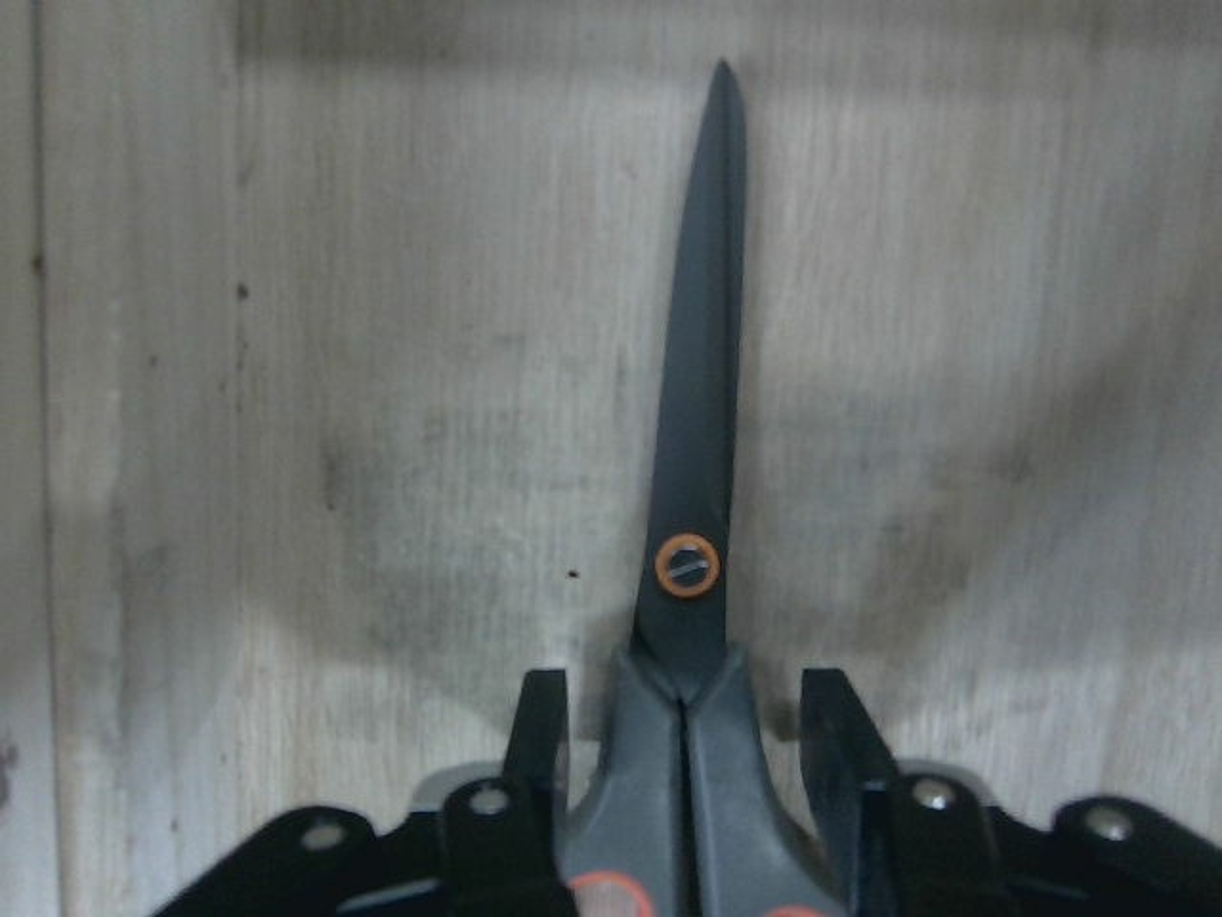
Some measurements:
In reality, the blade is 12 mm wide.
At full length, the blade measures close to 94 mm.
